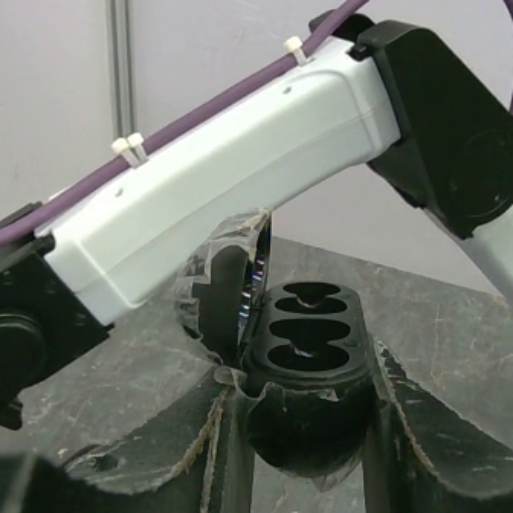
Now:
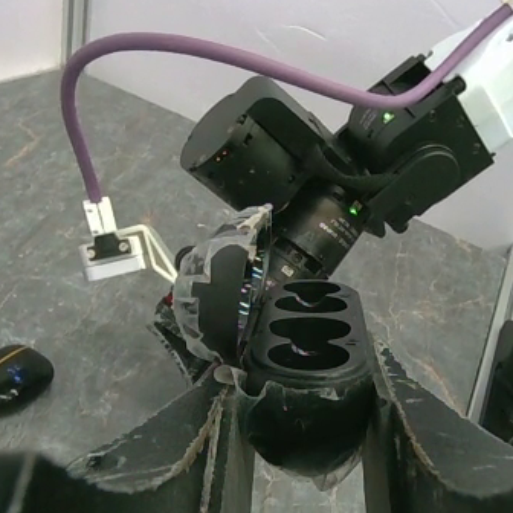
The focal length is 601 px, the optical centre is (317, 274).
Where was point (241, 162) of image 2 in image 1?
moved
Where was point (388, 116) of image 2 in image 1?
moved
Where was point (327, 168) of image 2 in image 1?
moved
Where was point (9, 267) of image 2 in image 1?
[84, 379]
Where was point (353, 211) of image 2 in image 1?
moved
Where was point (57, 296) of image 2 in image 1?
[126, 399]
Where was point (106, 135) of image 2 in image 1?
hidden
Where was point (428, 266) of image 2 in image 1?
[466, 326]
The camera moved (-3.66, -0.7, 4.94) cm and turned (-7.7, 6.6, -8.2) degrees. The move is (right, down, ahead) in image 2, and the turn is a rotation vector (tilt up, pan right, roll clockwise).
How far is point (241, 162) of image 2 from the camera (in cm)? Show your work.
Match in image 1: it moved, so can't triangulate
Depth ~ 32.4 cm
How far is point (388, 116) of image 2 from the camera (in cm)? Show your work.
Match in image 1: it moved, so can't triangulate
Depth ~ 34.3 cm
